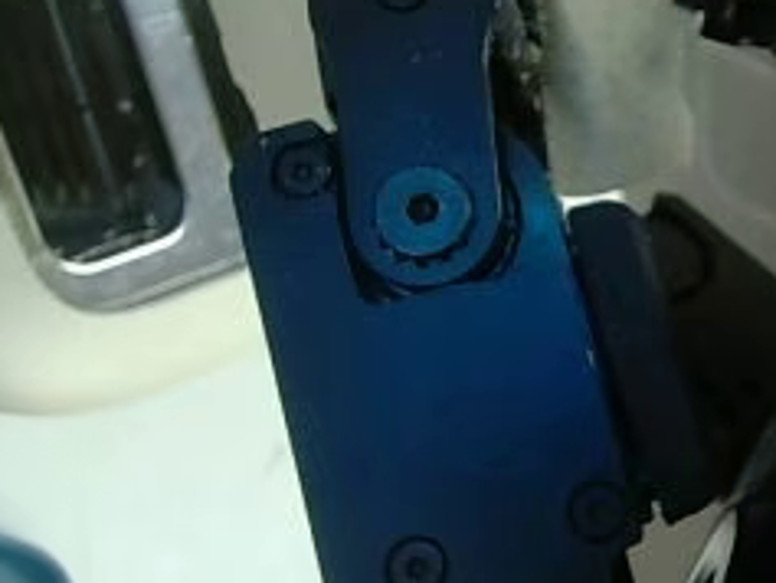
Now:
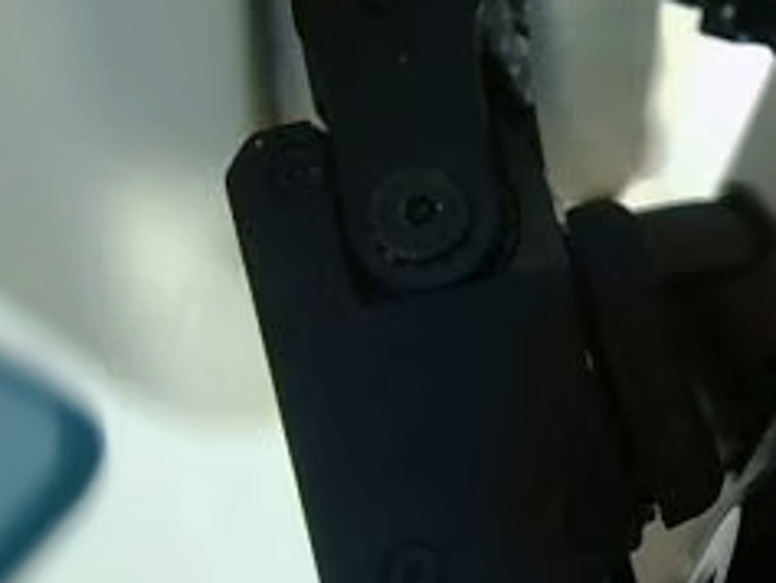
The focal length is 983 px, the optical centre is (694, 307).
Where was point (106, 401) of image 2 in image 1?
[65, 550]
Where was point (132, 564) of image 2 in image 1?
out of view
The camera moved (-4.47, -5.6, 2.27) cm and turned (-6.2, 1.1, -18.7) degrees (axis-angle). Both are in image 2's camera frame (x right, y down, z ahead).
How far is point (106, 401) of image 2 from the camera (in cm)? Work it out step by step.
Same point in image 1: (65, 550)
Lens distortion: small
Corrected for the turn = (65, 550) rotated by (6.2, -1.1, 18.7) degrees = (16, 228)
Shift in y = 228 - 401 = -173 px
Pixels from centre = 228 - 307 = -79 px
Depth = (focal length * move down - pixels from centre * move ahead) / shift = (983 * (-5.6) - (-79) * 2.27) / (-173) = (-5504.8 - (-179.33)) / (-173) = -5325.47 / (-173) = 30.8 cm
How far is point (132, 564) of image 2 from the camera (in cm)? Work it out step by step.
Same point in image 1: out of view, so can't triangulate
Estimated depth: about 34.7 cm
